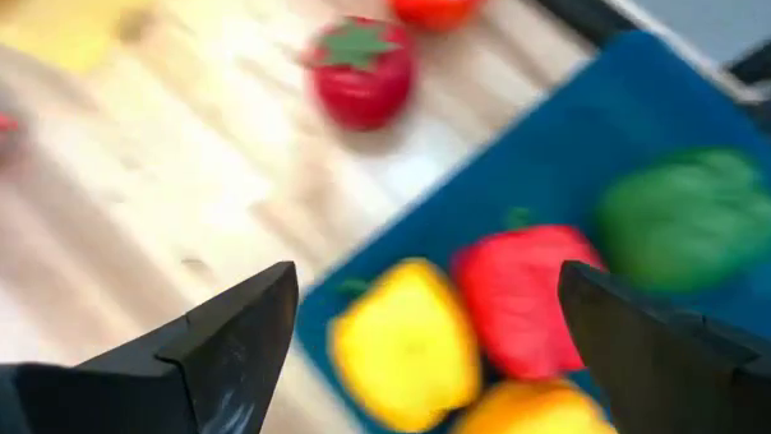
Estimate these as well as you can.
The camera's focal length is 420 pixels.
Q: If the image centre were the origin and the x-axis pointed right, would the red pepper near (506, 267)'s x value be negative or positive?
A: positive
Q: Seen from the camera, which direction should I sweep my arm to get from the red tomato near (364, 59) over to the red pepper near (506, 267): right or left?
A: right
